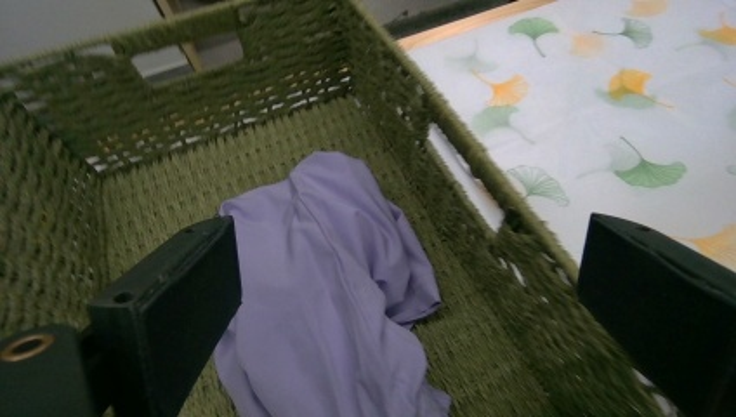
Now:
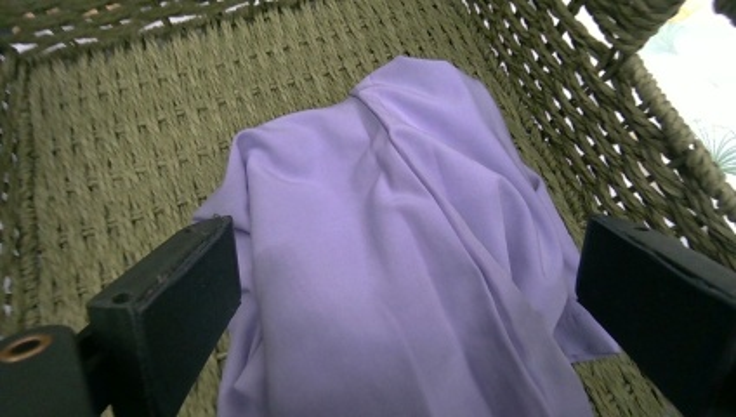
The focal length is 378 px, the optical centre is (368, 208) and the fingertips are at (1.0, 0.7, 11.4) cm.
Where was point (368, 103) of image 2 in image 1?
[292, 179]
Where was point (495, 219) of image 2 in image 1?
[354, 232]
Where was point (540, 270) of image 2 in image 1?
[385, 258]
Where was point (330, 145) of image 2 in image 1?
[273, 203]
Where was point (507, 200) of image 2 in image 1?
[363, 222]
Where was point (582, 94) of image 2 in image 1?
[418, 161]
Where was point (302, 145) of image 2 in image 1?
[258, 205]
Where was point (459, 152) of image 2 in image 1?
[341, 199]
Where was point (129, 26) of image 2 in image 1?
[161, 148]
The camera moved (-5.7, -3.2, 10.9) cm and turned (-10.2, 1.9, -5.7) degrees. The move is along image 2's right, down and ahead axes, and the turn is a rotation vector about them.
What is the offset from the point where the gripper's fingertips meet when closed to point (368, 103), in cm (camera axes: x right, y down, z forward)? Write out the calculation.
In image 1: (292, 179)
Lens distortion: small
Corrected for the turn = (292, 179) rotated by (10.2, -1.9, 5.7) degrees = (283, 101)
Disparity in x = 283 - 368 = -85 px
Pixels from centre = 283 - 368 = -85 px
Depth = (focal length × move right - pixels from centre × move ahead) / disparity = (378 × (-5.7) - (-85) × 10.9) / (-85) = (-2154.6 - (-926.5)) / (-85) = -1228.1 / (-85) = 14.4 cm
Right of the camera = (x - centre x) × depth / focal length = (368 - 368) × 14.4 / 378 = 0.0 cm
Down from the camera = (y - centre y) × depth / focal length = (103 - 208) × 14.4 / 378 = -4.0 cm
From the fingertips = (right, down, depth) - fingertips = (0.0, -4.0, 14.4) - (1.0, 0.7, 11.4) = (-1.0, -4.7, 3.0) cm
Would the fingertips close on that exact spot? no
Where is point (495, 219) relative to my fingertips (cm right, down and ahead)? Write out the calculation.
In image 1: (354, 232)
Lens distortion: small
Corrected for the turn = (354, 232) rotated by (10.2, -1.9, 5.7) degrees = (342, 162)
Disparity in x = 342 - 495 = -153 px
Pixels from centre = 342 - 368 = -26 px
Depth = (focal length × move right - pixels from centre × move ahead) / disparity = (378 × (-5.7) - (-26) × 10.9) / (-153) = (-2154.6 - (-283.4)) / (-153) = -1871.2 / (-153) = 12.2 cm
Right of the camera = (x - centre x) × depth / focal length = (495 - 368) × 12.2 / 378 = 4.1 cm
Down from the camera = (y - centre y) × depth / focal length = (219 - 208) × 12.2 / 378 = 0.4 cm
From the fingertips = (right, down, depth) - fingertips = (4.1, 0.4, 12.2) - (1.0, 0.7, 11.4) = (3.1, -0.3, 0.8) cm
Would the fingertips close on that exact spot? maybe
